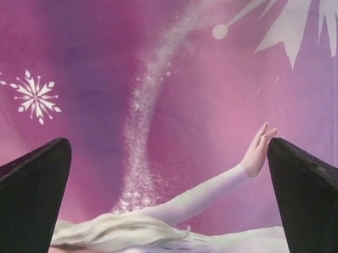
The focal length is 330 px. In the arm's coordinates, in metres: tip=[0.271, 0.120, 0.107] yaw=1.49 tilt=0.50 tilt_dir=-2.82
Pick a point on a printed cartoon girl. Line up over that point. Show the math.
Printed cartoon girl: at (160, 218)
Where the gripper would land: (197, 75)
Error right in the image ≈ -0.030 m
Error up in the image ≈ -0.143 m
Image right, in the arm's axes = (cos(yaw), sin(yaw)) = (cos(1.49), sin(1.49)) = (0.081, 0.997)
Image up, in the arm's axes = (-sin(yaw), cos(yaw)) = (-0.997, 0.081)
Move = error right · image right + error up · image up = -0.030 · (0.081, 0.997) + (-0.143) · (-0.997, 0.081) = (0.140, -0.041) m
Goal = tip + move = (0.271, 0.120) + (0.140, -0.041) = (0.411, 0.079) m
Distance to move = √(0.140² + (-0.041)²) = 0.146 m
Lined up to begin with (within 0.02 m)? 0.146 ≥ 0.02, so no
